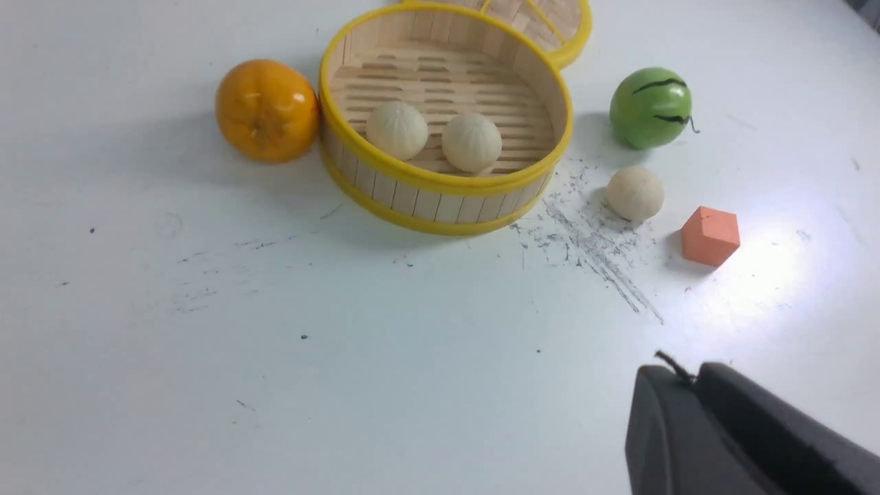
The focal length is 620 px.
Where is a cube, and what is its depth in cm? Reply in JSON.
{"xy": [710, 231], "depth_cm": 53.8}
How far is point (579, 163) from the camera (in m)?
0.602
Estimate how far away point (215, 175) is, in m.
0.514
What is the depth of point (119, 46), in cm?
57.3
